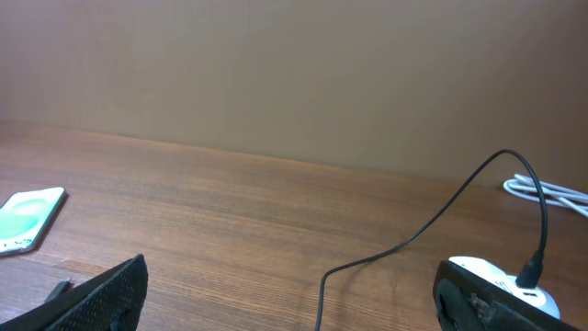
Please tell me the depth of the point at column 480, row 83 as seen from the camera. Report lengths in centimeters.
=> 51.2cm.
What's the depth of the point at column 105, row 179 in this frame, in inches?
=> 19.9in.
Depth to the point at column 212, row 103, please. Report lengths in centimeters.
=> 62.5cm.
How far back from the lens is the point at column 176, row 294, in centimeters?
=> 30.5cm.
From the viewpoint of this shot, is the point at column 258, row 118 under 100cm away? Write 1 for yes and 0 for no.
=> 1
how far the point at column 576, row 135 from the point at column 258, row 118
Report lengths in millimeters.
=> 577mm.
